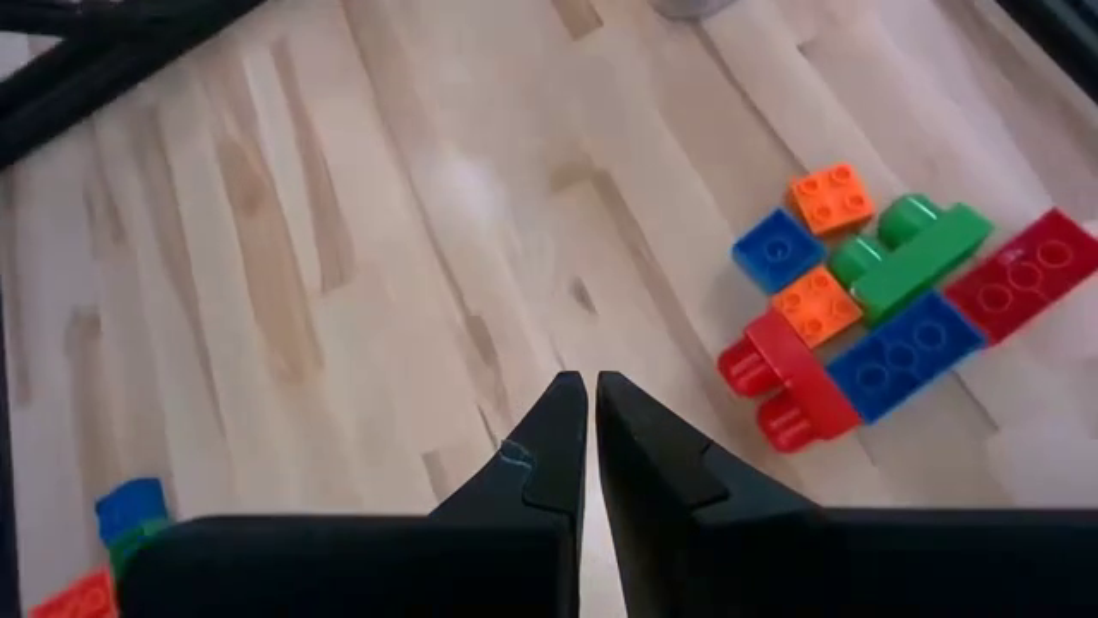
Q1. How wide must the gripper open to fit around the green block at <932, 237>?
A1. 4.1 cm

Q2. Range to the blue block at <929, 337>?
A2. 25.4 cm

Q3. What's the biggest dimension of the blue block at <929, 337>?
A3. 6.1 cm

